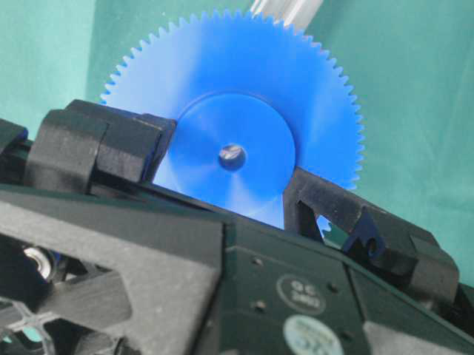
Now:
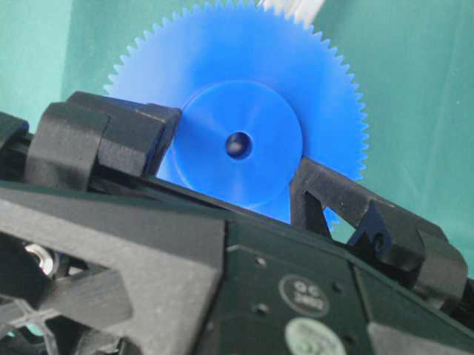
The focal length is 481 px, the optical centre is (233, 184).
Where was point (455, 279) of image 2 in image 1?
moved
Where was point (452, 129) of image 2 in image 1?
[471, 89]
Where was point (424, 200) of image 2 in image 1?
[441, 159]
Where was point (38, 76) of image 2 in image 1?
[63, 40]
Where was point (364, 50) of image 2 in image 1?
[389, 11]
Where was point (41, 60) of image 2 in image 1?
[66, 24]
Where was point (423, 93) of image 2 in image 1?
[444, 54]
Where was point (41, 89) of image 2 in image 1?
[67, 53]
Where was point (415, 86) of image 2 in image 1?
[438, 47]
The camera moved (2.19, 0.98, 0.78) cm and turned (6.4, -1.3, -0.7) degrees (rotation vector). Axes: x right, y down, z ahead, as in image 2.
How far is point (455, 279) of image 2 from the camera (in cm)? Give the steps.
Match in image 1: it moved, so can't triangulate
Estimated depth ≈ 12.2 cm
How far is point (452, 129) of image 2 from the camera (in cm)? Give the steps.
Match in image 1: (471, 89)
Lens distortion: small
Corrected for the turn = (471, 89) rotated by (-6.4, 1.3, 0.7) degrees = (482, 146)
Parallax in x = 482 - 452 = 30 px
Pixels from centre = 482 - 233 = 249 px
Depth = (focal length * move right - pixels from centre * move ahead) / parallax = (481 * 2.19 - 249 * 0.78) / 30 = (1053.39 - 194.22) / 30 = 859.17 / 30 = 28.6 cm
